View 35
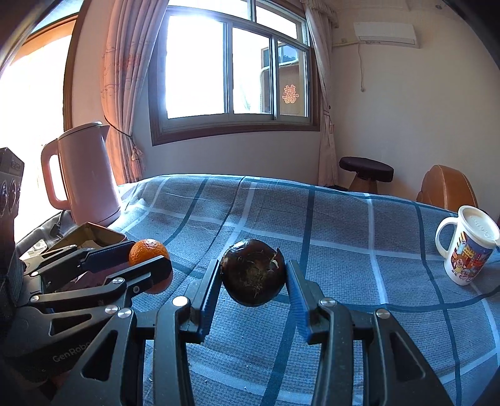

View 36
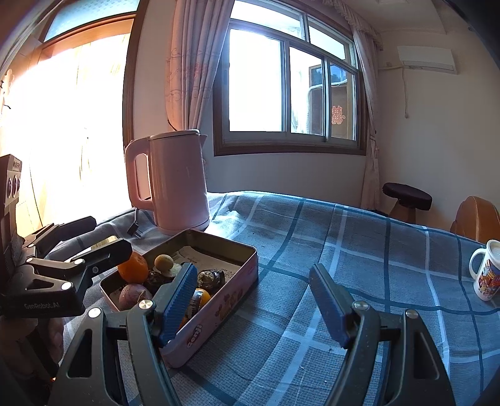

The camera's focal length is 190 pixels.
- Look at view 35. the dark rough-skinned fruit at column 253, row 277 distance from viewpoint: 0.106 m.
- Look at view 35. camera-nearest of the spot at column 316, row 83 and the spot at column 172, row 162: The spot at column 172, row 162.
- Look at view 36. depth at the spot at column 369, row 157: 1.931 m.
